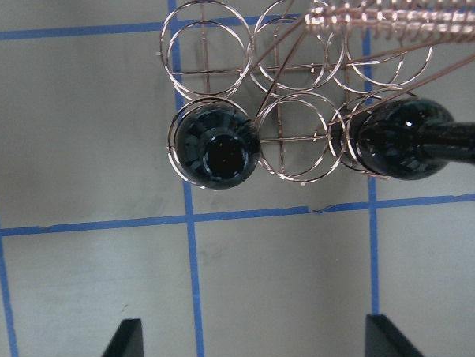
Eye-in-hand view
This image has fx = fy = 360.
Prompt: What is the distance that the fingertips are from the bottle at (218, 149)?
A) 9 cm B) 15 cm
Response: A) 9 cm

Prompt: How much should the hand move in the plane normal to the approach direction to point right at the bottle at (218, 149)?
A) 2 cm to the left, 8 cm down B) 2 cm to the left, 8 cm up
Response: B) 2 cm to the left, 8 cm up

